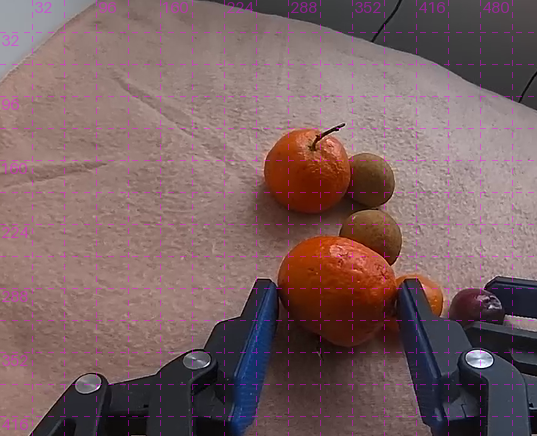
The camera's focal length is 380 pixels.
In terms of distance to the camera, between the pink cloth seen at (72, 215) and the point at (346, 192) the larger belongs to the point at (346, 192).
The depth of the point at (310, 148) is 15cm.
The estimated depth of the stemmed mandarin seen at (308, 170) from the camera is 15cm.
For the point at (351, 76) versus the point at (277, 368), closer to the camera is the point at (277, 368).
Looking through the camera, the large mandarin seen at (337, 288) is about 11cm away.
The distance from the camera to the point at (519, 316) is 14cm.
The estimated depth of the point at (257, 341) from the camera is 9cm.
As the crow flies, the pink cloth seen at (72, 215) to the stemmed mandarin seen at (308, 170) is 10cm.
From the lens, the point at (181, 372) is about 8cm away.
